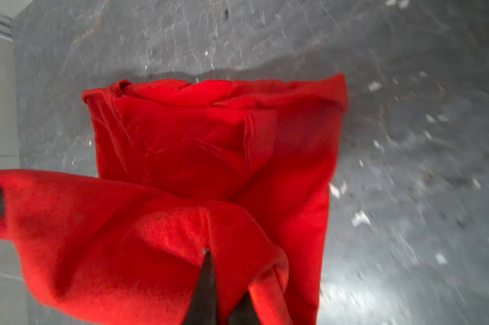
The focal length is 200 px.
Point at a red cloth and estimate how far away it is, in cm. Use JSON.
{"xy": [238, 143], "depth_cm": 17.6}
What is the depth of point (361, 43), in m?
0.144
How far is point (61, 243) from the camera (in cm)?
13.4
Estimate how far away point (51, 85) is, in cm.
35.0
